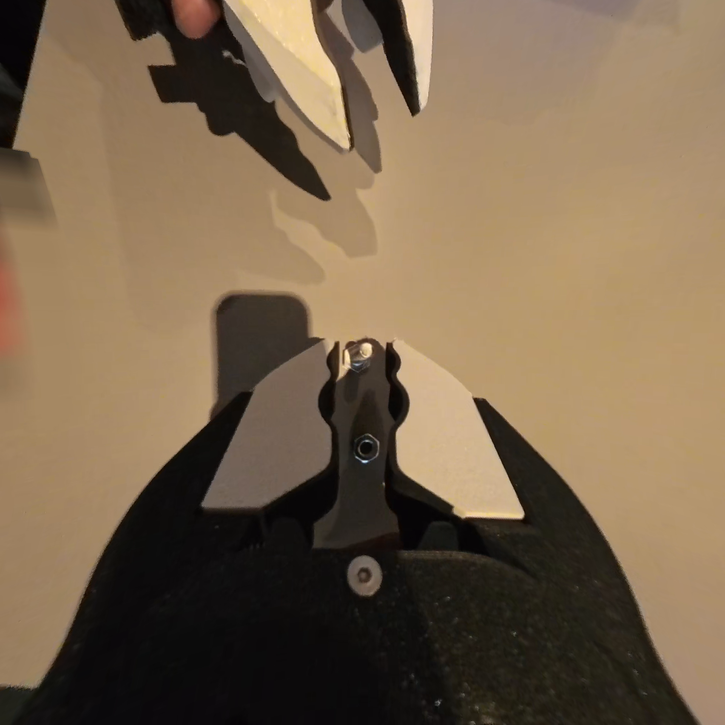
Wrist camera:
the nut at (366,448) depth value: 16.6cm
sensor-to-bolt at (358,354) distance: 16.1cm
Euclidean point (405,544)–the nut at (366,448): 5.6cm
